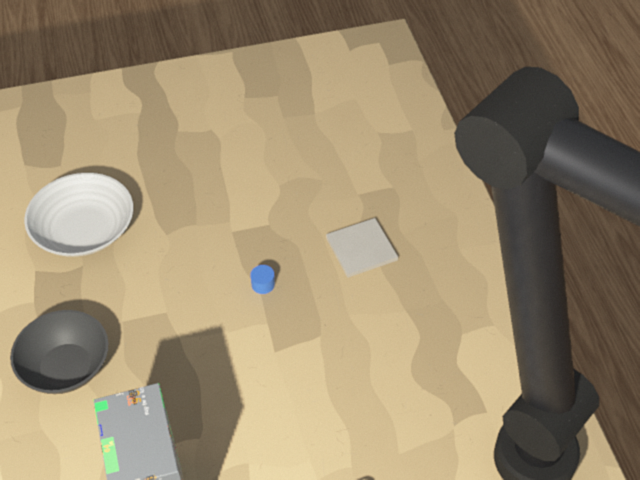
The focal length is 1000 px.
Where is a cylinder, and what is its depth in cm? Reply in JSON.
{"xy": [262, 279], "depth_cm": 124.2}
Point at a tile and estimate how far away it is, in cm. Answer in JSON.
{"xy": [361, 247], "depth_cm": 129.0}
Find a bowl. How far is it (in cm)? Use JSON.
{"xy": [59, 352], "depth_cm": 119.9}
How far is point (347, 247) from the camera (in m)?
1.290
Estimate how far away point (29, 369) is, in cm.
117.4
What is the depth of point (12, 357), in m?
1.156
